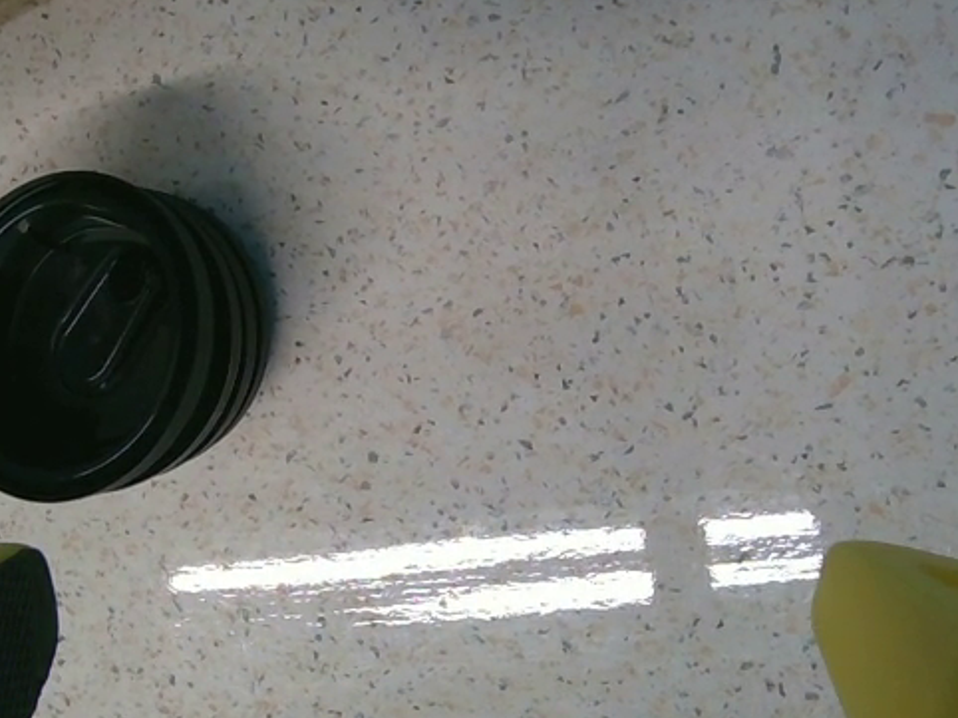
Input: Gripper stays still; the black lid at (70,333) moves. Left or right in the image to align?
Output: right
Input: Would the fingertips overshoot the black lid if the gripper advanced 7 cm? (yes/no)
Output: no
